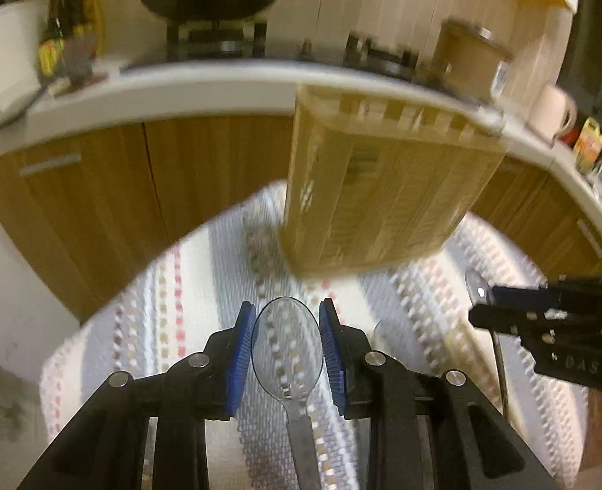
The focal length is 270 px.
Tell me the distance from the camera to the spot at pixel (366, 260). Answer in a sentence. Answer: Relative to the camera, the spot at pixel (366, 260) sits at a depth of 236 millimeters.
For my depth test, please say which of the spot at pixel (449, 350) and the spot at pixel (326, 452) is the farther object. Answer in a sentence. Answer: Comparing the spot at pixel (326, 452) and the spot at pixel (449, 350), the more distant object is the spot at pixel (449, 350).
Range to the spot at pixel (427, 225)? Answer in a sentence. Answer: The distance between the lens and the spot at pixel (427, 225) is 224 millimeters.
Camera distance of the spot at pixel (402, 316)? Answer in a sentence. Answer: The spot at pixel (402, 316) lies at roughly 225 millimeters from the camera.
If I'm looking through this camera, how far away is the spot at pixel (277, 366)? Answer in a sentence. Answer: In this image, the depth of the spot at pixel (277, 366) is roughly 184 millimeters.
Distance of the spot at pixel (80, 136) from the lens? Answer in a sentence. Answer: The range from the camera to the spot at pixel (80, 136) is 260 millimeters.
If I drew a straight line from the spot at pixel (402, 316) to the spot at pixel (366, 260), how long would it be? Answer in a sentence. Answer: A straight line from the spot at pixel (402, 316) to the spot at pixel (366, 260) would be 61 millimeters long.
